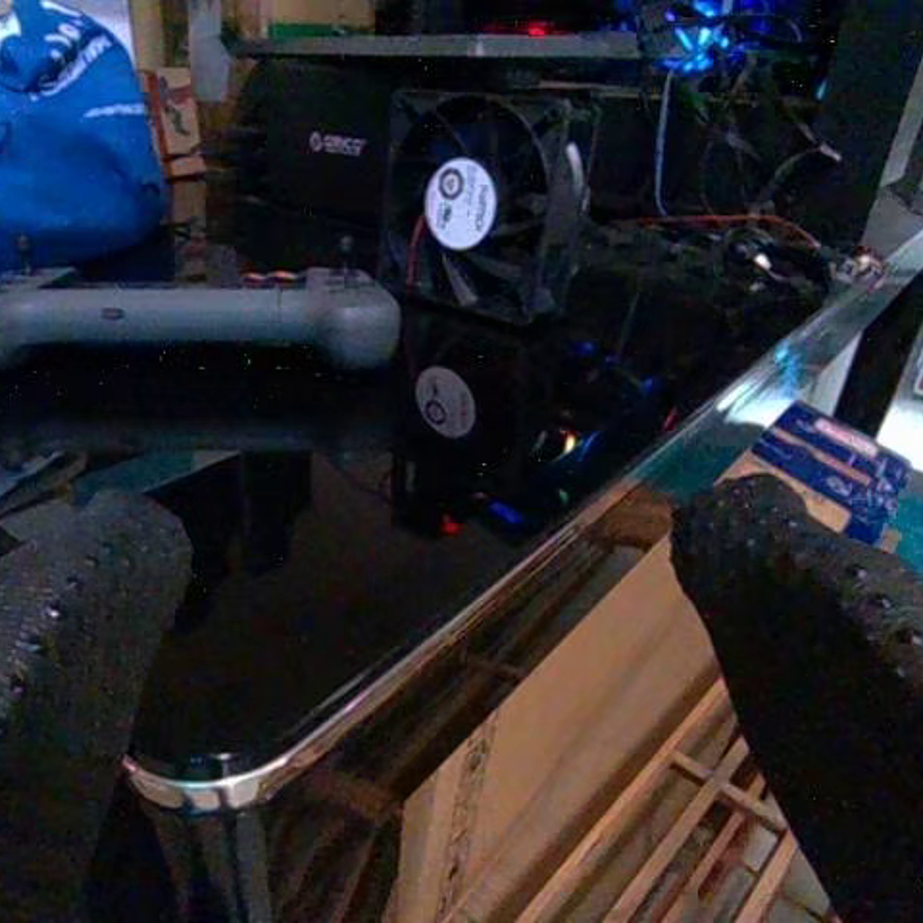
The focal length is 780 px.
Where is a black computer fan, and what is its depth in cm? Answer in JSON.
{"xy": [487, 225], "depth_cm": 42.1}
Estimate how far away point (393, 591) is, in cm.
22.9
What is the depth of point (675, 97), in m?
0.592
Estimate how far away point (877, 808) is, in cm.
6.5
